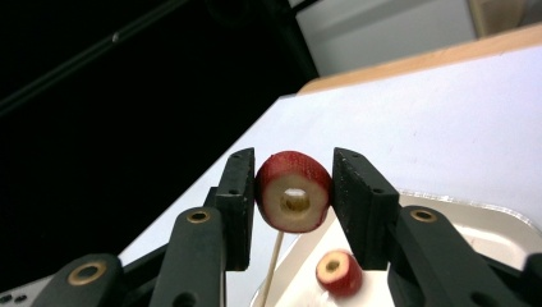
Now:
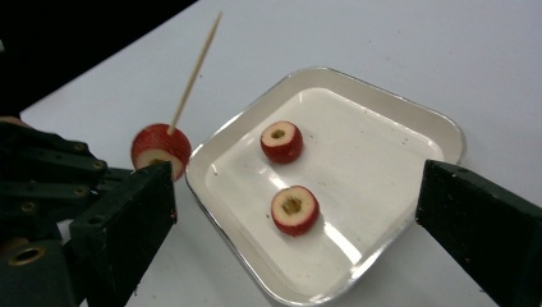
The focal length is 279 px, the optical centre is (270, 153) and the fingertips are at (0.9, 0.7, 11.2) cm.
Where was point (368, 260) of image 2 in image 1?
out of view
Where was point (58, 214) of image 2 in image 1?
out of view
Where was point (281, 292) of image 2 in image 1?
out of view
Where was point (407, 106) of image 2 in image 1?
[457, 207]
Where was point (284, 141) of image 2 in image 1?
[340, 274]
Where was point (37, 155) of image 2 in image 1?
out of view
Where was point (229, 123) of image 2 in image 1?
[285, 256]
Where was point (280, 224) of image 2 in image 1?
out of view
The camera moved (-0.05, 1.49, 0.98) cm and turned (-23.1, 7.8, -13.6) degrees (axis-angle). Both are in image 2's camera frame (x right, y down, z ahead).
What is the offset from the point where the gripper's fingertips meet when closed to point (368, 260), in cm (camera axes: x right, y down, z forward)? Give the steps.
Same point in image 1: out of view, so can't triangulate
Depth ≈ 13.7 cm
Right of the camera = (x - centre x) · depth / focal length = (368 - 270) · 13.7 / 279 = 4.8 cm
Down from the camera = (y - centre y) · depth / focal length = (260 - 153) · 13.7 / 279 = 5.3 cm
Offset = (right, down, depth) - fingertips = (4.8, 5.3, 13.7) - (0.9, 0.7, 11.2) = (3.9, 4.6, 2.5) cm
Would the fingertips close on that exact spot? no
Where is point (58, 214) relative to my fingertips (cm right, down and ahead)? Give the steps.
Same point in image 1: out of view, so can't triangulate
Depth ≈ 14.5 cm
Right of the camera ≈ -11.2 cm
Down from the camera ≈ 3.2 cm
Offset = (right, down, depth) - fingertips = (-11.2, 3.2, 14.5) - (0.9, 0.7, 11.2) = (-12.1, 2.5, 3.3) cm
Would the fingertips close on that exact spot? no
